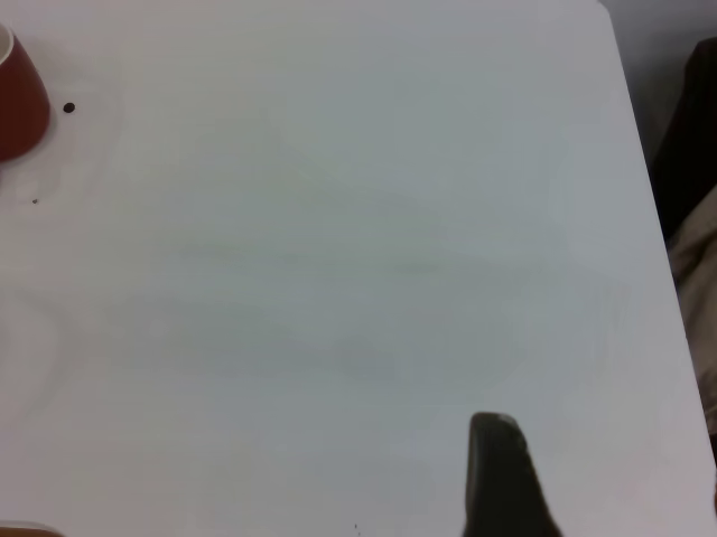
Which one is more distant from the lens: the spot at pixel [445, 448] or the spot at pixel [439, 243]?
The spot at pixel [439, 243].
What's the camera depth reading for the spot at pixel [613, 143]? No need to be exact.
61 centimeters.
What's the z-distance of the spot at pixel [27, 171] from the camera? No need to be exact.
55 centimeters.
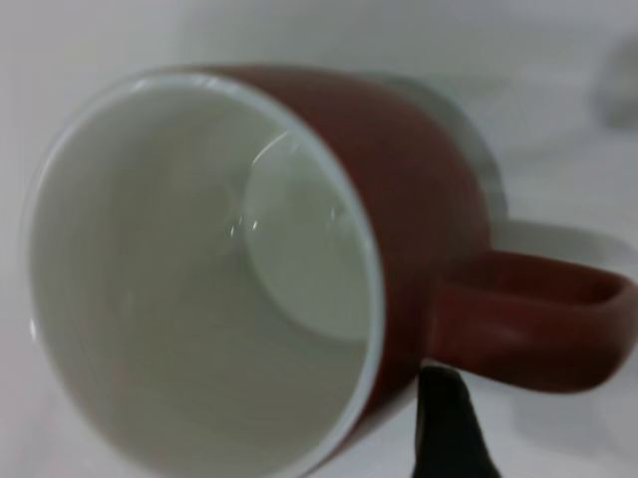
What's the camera depth reading for the spot at pixel [382, 75]? No need to be exact.
17 centimeters.
What's the z-distance of the spot at pixel [382, 446] from the camera? No need to be exact.
19 centimeters.
